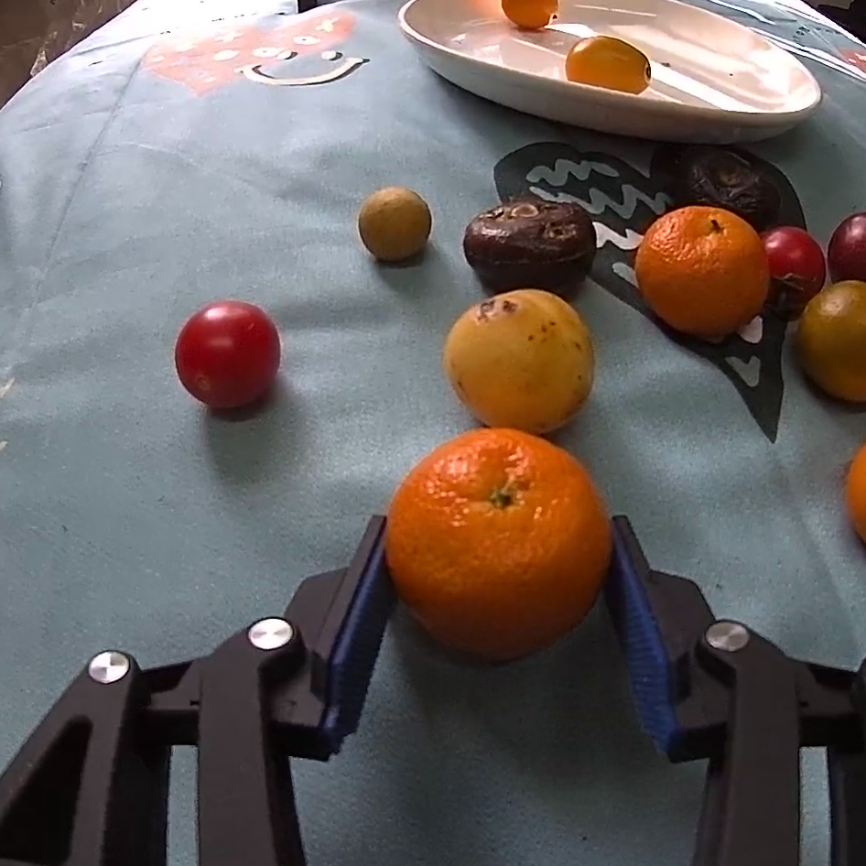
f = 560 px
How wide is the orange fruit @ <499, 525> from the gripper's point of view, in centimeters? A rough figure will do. 4 cm
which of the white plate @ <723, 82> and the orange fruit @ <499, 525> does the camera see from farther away the white plate
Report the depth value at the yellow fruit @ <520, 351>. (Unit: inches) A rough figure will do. 5 in
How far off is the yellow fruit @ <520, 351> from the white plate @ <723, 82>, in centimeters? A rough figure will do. 30 cm
